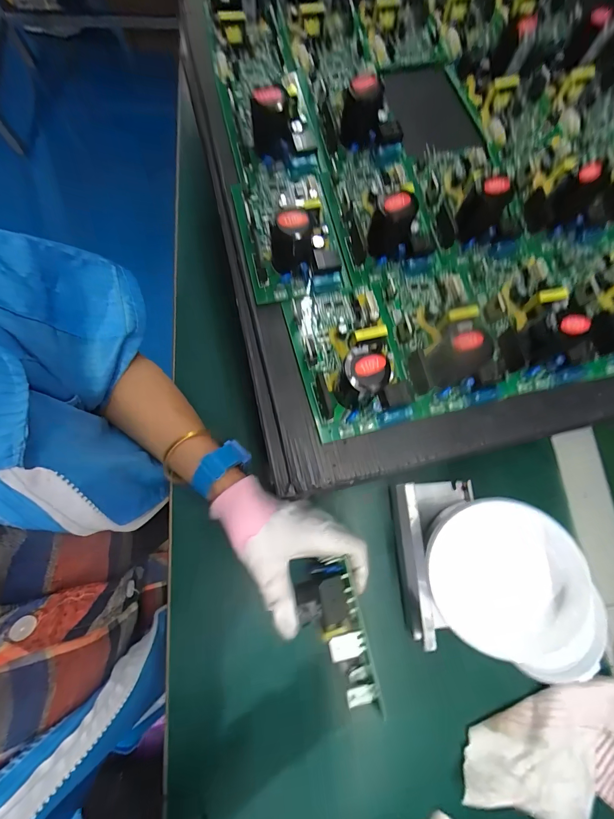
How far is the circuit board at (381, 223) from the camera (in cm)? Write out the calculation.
Edges: (364, 152), (399, 272)
Actual size ~ 9.5 cm
Apparent size = sqrt((399 - 364)**2 + (272 - 152)**2) = 125 px
Focal length ~ 360 px
Distance = focal length * actual size / apparent size = 360 * 9.5 / 125 = 27.4 cm
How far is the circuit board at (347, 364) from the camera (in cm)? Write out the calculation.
Edges: (325, 292), (368, 432)
Actual size ~ 9.9 cm
Apparent size = sqrt((368 - 325)**2 + (432 - 292)**2) = 146 px
Distance = focal length * actual size / apparent size = 360 * 9.9 / 146 = 24.4 cm
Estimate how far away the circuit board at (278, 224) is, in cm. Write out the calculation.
Edges: (262, 169), (291, 299)
Actual size ~ 9.9 cm
Apparent size = sqrt((291 - 262)**2 + (299 - 169)**2) = 133 px
Distance = focal length * actual size / apparent size = 360 * 9.9 / 133 = 26.8 cm
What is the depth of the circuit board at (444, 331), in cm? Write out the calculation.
Edges: (441, 271), (441, 399)
Actual size ~ 8.9 cm
Apparent size = 399 - 271 = 128 px
Distance = focal length * actual size / apparent size = 360 * 8.9 / 128 = 25.0 cm
